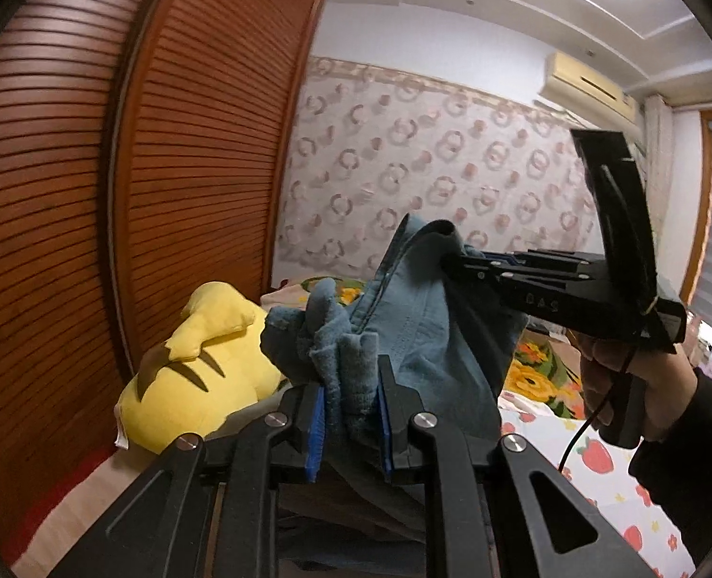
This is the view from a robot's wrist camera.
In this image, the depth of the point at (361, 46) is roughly 155 centimetres.
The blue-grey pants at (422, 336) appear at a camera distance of 15 centimetres.
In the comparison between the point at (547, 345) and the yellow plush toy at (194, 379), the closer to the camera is the yellow plush toy at (194, 379).
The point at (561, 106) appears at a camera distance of 139 centimetres.
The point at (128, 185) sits 37 centimetres from the camera.
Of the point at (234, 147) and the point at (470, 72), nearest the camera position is the point at (234, 147).
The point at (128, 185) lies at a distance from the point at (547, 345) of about 166 centimetres.
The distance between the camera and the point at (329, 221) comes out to 204 centimetres.
